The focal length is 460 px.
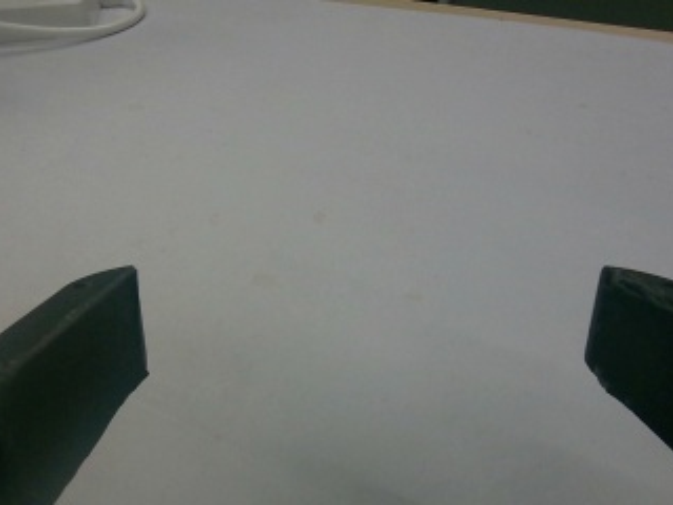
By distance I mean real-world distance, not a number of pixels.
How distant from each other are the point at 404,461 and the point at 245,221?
0.400ft

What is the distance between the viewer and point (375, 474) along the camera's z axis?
13.2 centimetres

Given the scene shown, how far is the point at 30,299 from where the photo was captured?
174 mm

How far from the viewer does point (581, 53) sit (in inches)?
13.52

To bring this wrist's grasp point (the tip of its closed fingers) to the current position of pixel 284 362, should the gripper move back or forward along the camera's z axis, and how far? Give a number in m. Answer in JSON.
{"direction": "forward", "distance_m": 0.044}

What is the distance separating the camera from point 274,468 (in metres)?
0.132

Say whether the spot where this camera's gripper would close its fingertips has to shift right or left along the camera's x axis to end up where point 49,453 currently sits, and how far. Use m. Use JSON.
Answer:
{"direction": "left", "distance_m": 0.045}

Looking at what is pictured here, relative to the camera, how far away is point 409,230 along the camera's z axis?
0.205 meters

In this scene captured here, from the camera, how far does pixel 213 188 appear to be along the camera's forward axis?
0.740ft

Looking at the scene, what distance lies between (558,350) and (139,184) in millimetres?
201

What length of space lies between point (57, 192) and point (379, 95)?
0.197 meters

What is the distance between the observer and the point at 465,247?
198 millimetres

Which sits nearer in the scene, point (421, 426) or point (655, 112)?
point (421, 426)

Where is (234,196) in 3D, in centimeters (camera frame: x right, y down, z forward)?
(-5.0, -2.7, 22.1)

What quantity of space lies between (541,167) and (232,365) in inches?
7.28

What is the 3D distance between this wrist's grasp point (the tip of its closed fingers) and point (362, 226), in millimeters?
96

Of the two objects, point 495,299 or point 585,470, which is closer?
point 585,470

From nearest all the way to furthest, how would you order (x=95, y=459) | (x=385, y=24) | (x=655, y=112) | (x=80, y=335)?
(x=80, y=335) → (x=95, y=459) → (x=655, y=112) → (x=385, y=24)

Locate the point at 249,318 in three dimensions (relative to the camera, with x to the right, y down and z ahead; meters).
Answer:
(-0.033, 0.025, 0.170)

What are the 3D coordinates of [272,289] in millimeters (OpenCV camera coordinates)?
(-25, 14, 180)

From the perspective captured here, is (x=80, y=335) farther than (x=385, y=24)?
No

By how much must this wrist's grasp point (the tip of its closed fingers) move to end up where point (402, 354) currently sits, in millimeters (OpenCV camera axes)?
(18, 29, 47)

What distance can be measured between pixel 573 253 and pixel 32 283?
22.4cm

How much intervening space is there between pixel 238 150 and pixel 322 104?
71 millimetres

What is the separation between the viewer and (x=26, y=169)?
23.7 centimetres

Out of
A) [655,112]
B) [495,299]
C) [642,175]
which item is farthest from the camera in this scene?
[655,112]

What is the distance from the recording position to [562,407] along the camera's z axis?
0.147m
